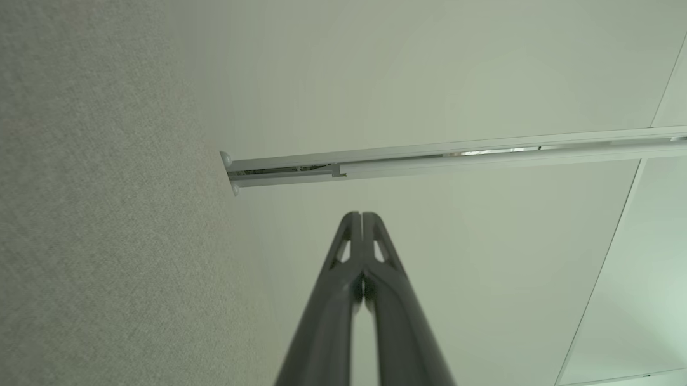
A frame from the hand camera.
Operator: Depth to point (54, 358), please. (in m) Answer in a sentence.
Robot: Point (54, 358) is at a depth of 0.152 meters.
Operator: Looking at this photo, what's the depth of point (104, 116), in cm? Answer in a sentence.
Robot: From the viewpoint of this photo, point (104, 116) is 20.4 centimeters away.
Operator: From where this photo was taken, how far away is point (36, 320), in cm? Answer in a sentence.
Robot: Point (36, 320) sits 14.6 centimeters from the camera.
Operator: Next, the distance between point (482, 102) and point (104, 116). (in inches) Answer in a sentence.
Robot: In the real scene, point (482, 102) and point (104, 116) are separated by 26.9 inches, point to point.
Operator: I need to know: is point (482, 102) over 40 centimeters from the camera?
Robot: yes
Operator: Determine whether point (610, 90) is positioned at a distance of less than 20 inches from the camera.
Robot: no
